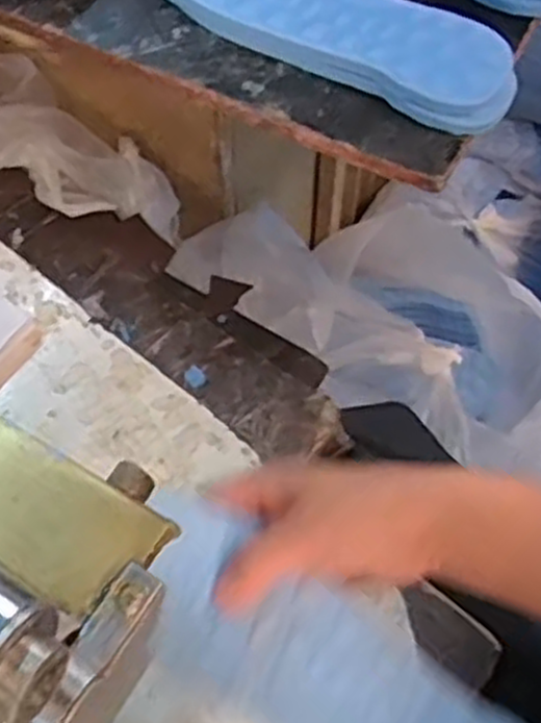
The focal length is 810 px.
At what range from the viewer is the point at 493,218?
1153mm

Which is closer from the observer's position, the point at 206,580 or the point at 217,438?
the point at 206,580

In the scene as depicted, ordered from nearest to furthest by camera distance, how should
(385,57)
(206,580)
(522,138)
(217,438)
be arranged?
(206,580), (385,57), (217,438), (522,138)

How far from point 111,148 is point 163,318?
0.582 feet

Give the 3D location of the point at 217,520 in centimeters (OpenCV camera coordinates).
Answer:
(-2.5, 7.3, 38.9)

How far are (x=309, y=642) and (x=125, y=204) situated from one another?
0.407 metres

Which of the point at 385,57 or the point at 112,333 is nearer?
the point at 385,57

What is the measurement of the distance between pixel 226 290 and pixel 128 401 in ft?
0.415

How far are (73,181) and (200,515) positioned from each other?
0.359m

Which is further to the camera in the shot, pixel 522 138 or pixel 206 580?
pixel 522 138

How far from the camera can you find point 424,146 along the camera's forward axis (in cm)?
44.5

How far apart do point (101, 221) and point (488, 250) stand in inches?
25.24

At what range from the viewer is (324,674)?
37.8 cm

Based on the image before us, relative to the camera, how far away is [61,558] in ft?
0.998

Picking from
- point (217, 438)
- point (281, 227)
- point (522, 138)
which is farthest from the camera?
point (522, 138)

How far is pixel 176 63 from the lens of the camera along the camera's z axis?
18.64 inches

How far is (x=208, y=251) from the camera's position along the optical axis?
0.752 m

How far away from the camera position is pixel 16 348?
580 millimetres

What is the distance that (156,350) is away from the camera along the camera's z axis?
0.600m

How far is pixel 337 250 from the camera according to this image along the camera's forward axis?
107.2 centimetres

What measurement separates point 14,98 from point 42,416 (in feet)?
0.939

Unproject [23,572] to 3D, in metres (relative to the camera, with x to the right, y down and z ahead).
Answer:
(-0.091, 0.077, 0.302)

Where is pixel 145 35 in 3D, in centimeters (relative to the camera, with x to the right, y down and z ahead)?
(-7.8, -20.2, 48.5)
